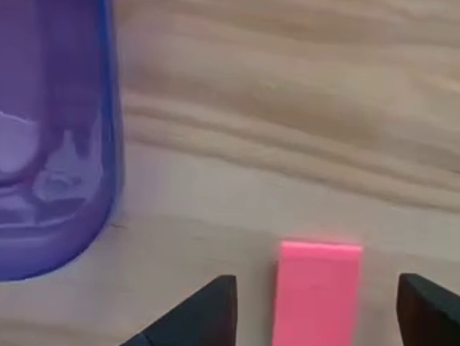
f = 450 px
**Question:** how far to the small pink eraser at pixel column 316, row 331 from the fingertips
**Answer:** approx. 0.013 metres

